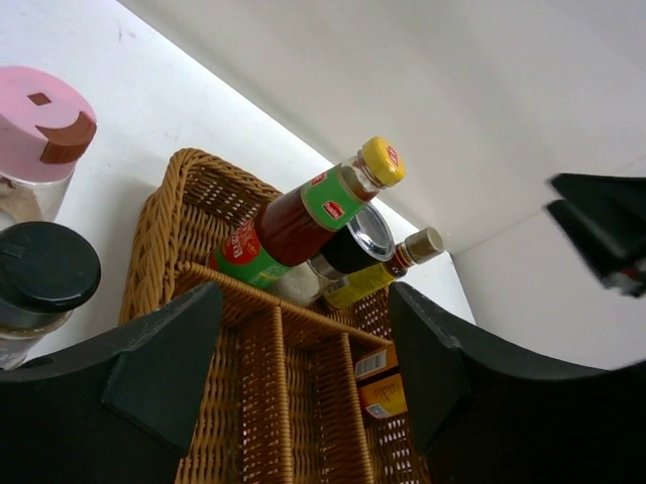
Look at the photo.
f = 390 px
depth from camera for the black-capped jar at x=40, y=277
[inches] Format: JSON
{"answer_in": 5.9}

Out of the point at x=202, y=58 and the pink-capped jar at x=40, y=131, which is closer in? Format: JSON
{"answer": "pink-capped jar at x=40, y=131"}

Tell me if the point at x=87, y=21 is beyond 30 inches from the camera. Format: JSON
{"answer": false}

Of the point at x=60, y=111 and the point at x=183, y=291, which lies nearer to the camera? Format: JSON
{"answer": "point at x=60, y=111"}

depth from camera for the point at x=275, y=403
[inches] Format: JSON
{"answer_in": 10.7}

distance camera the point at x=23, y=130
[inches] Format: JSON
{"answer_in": 6.8}

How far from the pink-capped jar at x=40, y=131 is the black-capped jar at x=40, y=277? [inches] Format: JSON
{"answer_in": 2.9}

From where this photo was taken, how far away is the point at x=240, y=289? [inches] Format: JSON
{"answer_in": 11.4}

